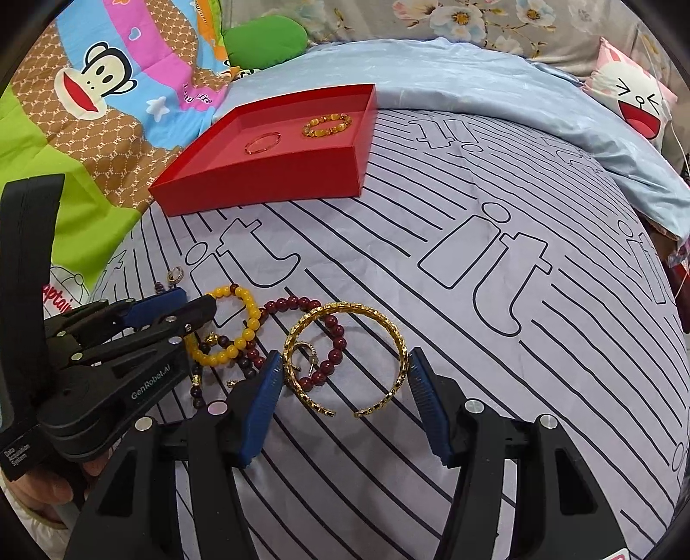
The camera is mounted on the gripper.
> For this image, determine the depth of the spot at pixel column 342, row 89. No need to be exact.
Approx. 0.32 meters.
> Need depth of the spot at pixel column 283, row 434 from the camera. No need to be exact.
Approx. 0.13 meters.
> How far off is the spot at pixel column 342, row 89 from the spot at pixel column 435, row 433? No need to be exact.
Approx. 0.42 meters.
